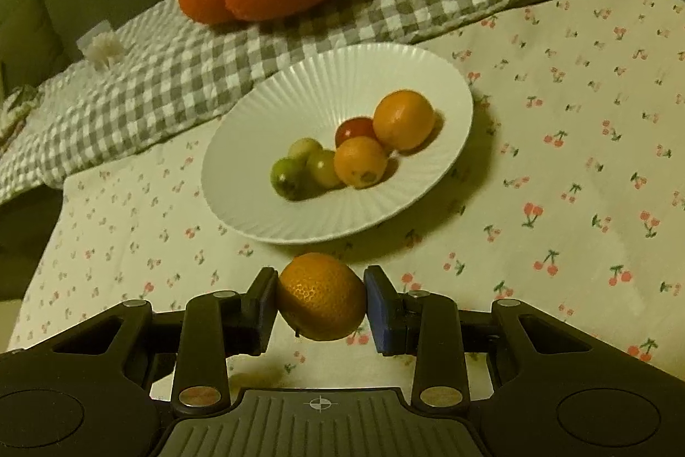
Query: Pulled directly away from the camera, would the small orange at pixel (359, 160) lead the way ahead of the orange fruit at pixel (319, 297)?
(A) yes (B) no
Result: A
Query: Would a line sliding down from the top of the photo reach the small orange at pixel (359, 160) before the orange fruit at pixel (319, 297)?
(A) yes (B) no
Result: A
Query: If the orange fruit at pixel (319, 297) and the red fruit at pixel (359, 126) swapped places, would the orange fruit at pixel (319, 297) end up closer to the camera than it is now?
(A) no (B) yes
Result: A
